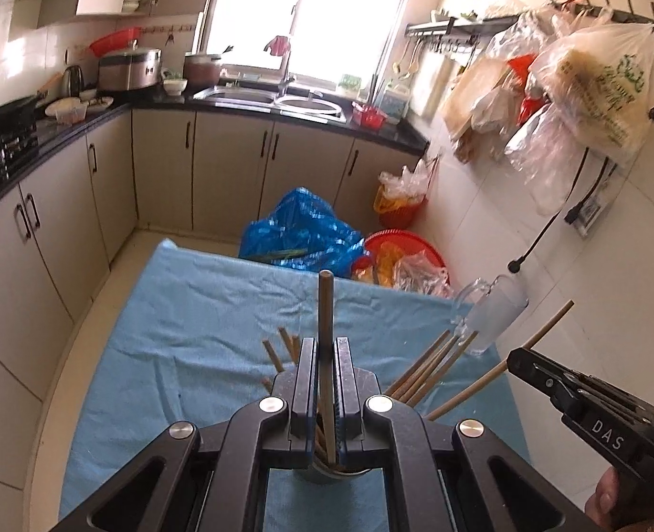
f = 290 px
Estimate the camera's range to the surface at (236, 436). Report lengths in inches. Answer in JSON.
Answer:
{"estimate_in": 2.4}
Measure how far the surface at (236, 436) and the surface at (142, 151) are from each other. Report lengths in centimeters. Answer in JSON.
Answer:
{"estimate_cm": 156.7}
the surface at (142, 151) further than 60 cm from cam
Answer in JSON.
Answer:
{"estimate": true}
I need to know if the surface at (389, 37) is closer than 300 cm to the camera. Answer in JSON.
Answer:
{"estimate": true}
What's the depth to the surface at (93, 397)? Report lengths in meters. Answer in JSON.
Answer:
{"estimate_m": 0.263}
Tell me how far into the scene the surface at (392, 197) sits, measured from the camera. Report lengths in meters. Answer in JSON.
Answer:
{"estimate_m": 1.165}
